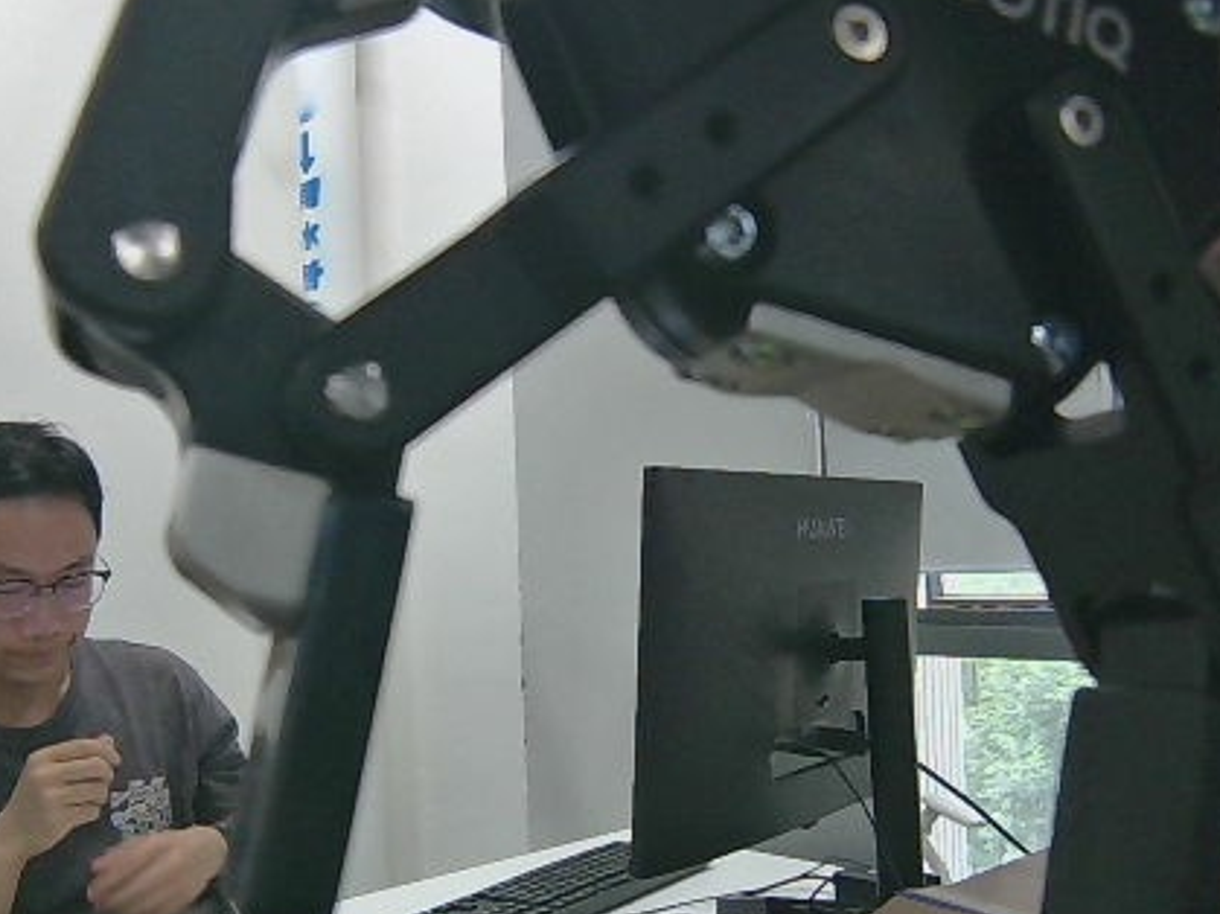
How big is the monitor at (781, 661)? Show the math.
Physical size ≈ 32.4 cm
Endpoints: (776, 848), (788, 475)
Size in the image = √((788 - 776)² + (848 - 475)²) = 373 px
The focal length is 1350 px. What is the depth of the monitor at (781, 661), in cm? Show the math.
Distance = focal length · physical size / size in the image = 1350 · 32.4 / 373 = 117.3 cm
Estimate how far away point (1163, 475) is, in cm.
13.7
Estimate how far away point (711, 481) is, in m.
1.076
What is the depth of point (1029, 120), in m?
0.129
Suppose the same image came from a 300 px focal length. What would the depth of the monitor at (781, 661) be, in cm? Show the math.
Distance = focal length · physical size / size in the image = 300 · 32.4 / 373 = 26.1 cm
